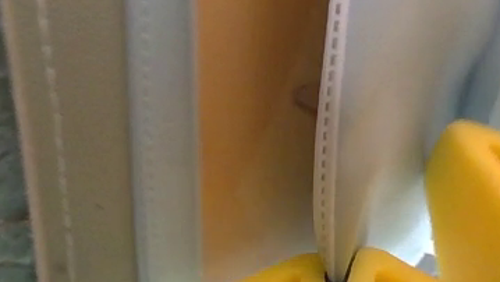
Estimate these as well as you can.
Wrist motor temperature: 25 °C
> How far is the orange card @ column 254, row 48 from my fingertips? Measure in m.
~0.042 metres
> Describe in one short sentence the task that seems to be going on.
The gripper seems to be handling or turning a thin sleeve-like sheet.
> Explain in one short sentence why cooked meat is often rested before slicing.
Resting helps the meat hold on to more of its juices when it is cut.
> Which side of the fingers is the card holder @ column 14, row 20 on, and how far over? Measure in m.
0.038 metres left
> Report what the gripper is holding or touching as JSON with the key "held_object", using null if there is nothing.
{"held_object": "thin translucent sheet with a stitched-looking edge"}
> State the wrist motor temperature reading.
25 °C
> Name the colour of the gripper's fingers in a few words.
Bright yellow
